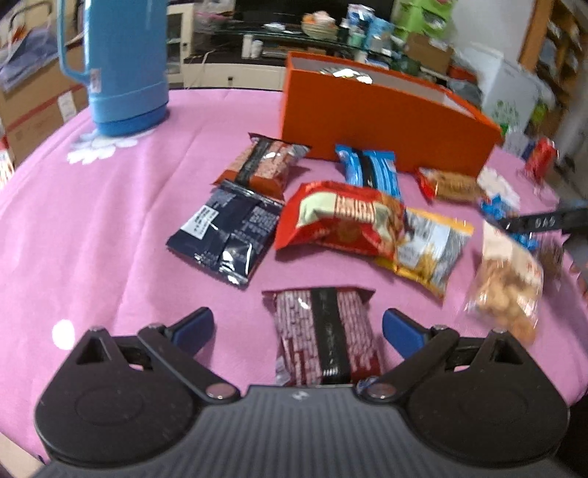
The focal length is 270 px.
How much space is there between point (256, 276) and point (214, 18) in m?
1.733

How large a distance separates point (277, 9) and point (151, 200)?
5.906 feet

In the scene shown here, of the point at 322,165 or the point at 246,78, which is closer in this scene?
the point at 322,165

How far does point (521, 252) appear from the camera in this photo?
0.193 m

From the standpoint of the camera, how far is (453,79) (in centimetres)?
138.8

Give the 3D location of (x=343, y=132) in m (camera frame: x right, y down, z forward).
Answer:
(0.045, -0.122, 0.281)

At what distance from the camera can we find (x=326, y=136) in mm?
284

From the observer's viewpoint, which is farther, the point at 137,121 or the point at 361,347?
the point at 137,121

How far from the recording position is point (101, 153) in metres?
0.269

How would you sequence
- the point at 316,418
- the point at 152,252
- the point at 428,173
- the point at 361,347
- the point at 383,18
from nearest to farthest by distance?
the point at 316,418, the point at 361,347, the point at 152,252, the point at 428,173, the point at 383,18

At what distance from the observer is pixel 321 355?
12.7cm

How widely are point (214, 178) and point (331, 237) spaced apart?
0.439 ft

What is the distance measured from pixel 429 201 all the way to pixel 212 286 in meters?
0.251

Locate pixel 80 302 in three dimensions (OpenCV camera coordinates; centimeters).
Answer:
(-15.9, 4.2, 14.4)

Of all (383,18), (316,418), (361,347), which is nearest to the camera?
(316,418)

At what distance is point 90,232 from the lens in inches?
7.32

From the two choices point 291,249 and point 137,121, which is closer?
point 291,249

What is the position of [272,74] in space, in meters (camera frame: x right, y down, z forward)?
(-0.171, -0.966, 1.339)

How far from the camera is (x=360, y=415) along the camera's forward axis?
50 millimetres

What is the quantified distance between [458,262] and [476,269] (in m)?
0.023

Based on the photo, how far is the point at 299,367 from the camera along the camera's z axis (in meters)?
0.121

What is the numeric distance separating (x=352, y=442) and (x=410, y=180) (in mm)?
324

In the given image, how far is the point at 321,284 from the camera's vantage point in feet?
0.621
